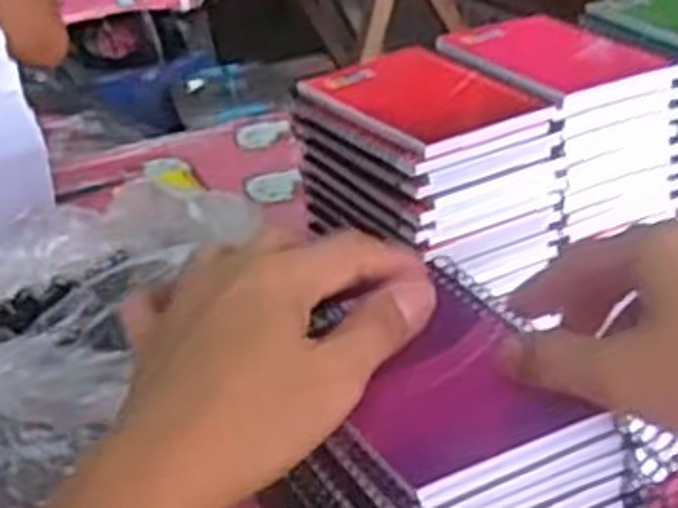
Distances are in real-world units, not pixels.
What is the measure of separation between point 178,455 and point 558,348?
0.410 feet

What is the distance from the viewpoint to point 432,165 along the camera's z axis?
0.56m

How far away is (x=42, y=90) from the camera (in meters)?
2.80

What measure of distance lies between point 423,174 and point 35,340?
28.8cm

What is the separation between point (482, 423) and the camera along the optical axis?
0.41 meters

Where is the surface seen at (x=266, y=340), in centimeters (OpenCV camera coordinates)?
(-2.2, 2.8, 37.0)

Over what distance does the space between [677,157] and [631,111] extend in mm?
49

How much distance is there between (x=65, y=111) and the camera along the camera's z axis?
8.899ft

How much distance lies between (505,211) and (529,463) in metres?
0.24

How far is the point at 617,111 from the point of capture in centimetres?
62.1

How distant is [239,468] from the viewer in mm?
354

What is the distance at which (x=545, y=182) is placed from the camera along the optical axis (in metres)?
0.59

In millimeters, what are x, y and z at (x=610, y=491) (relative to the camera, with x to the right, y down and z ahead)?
(91, 80, 376)

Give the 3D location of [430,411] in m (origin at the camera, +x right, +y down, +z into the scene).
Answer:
(0.033, 0.057, 0.415)

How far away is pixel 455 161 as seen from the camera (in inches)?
22.22

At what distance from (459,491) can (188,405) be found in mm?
87

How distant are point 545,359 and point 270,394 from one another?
0.09 metres

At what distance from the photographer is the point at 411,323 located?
1.376 ft
